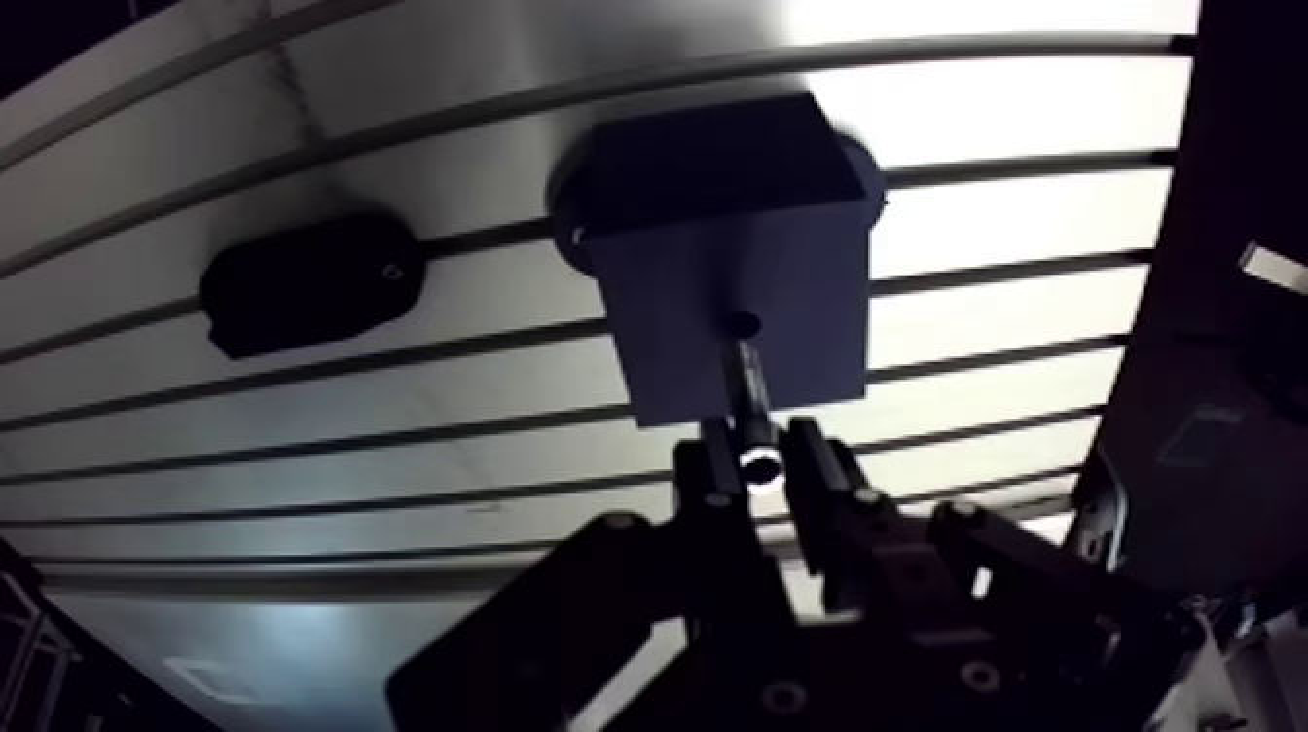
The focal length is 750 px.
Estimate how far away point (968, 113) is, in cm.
23.2
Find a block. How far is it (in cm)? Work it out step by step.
Location: (730, 234)
Edge pixels: (593, 278), (869, 240)
Size in the image = sqrt((869 - 593)^2 + (278 - 240)^2) = 279 px
Actual size ≈ 7.5 cm
Distance from the camera = focal length * actual size / size in the image = 750 * 7.5 / 279 = 20.2 cm
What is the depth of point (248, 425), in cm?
34.7
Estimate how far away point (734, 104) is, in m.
0.233
